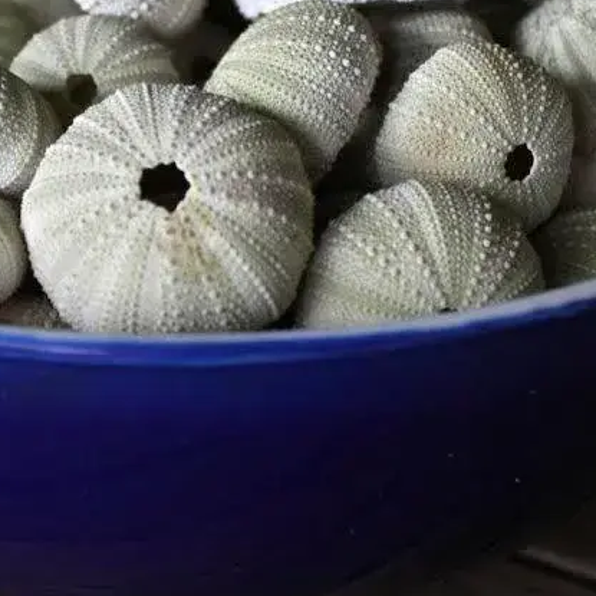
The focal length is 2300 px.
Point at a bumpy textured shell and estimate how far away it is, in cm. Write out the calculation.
Pixel: (163, 246)
Opposite edges: (22, 220), (312, 211)
Size in pixels = √((312 − 22)² + (220 − 211)²) = 290 px
Actual size ≈ 5.5 cm
Depth = focal length × actual size ÷ size in pixels = 2300 × 5.5 ÷ 290 = 43.6 cm
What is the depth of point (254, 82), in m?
0.470
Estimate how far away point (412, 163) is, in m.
0.470
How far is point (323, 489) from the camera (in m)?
0.420
